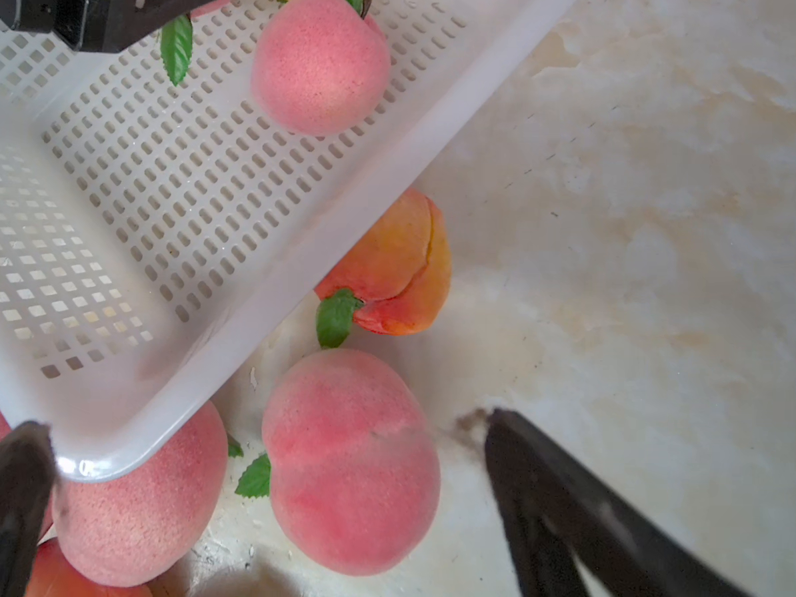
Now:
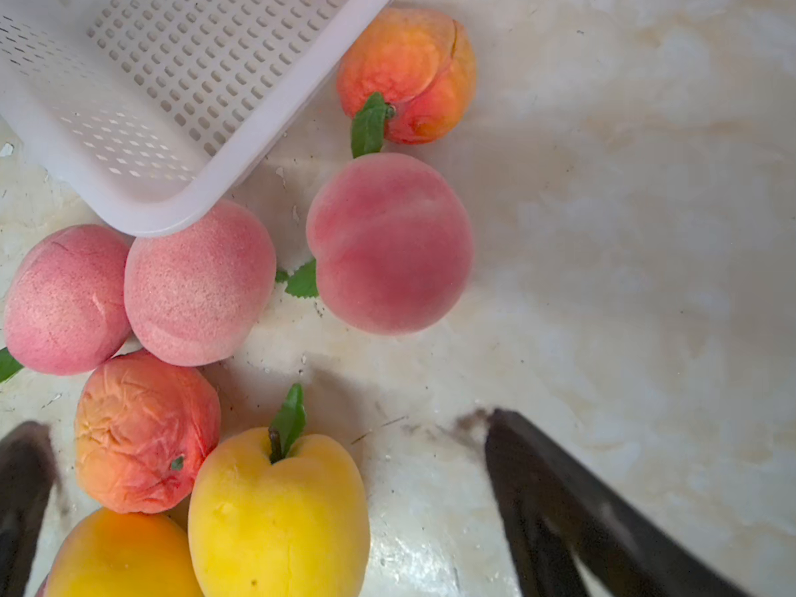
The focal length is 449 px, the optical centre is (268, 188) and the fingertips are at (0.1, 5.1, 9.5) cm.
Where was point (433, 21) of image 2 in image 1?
[409, 219]
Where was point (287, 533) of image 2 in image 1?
out of view
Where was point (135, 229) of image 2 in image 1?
[67, 467]
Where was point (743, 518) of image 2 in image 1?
out of view
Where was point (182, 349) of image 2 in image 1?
[113, 578]
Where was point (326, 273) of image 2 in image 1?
[280, 499]
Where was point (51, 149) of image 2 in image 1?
out of view
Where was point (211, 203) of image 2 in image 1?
[152, 449]
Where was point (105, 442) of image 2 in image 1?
out of view
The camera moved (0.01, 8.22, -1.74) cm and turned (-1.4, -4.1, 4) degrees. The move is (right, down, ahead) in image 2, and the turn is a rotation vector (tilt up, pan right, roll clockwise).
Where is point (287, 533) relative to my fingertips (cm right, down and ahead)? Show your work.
Match in image 1: out of view, so can't triangulate
Depth ≈ 18.1 cm
Right of the camera ≈ 0.8 cm
Down from the camera ≈ 13.0 cm
From the fingertips = (right, down, depth) - fingertips = (0.8, 13.0, 18.1) - (0.1, 5.1, 9.5) = (0.7, 7.9, 8.6) cm
Between the fingers? no
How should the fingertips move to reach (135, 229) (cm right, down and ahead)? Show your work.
Match in image 1: (67, 467)
Lens distortion: small
Corrected for the turn = (67, 467) rotated by (1.4, 4.1, -4) degrees = (126, 456)
Shift in y = 456 - 229 = 227 px
Pixels from centre = 456 - 188 = 268 px
Depth = (focal length · move down - pixels from centre · move ahead) / shift = (449 · 8.22 - 268 · (-1.74)) / 227 = (3690.78 - (-466.32)) / 227 = 4157.1 / 227 = 18.3 cm
Right of the camera = (x - centre x) · depth / focal length = (135 - 268) · 18.3 / 449 = -5.4 cm
Down from the camera = (y - centre y) · depth / focal length = (229 - 188) · 18.3 / 449 = 1.7 cm
From the fingertips = (right, down, depth) - fingertips = (-5.4, 1.7, 18.3) - (0.1, 5.1, 9.5) = (-5.5, -3.4, 8.8) cm
Between the fingers? no
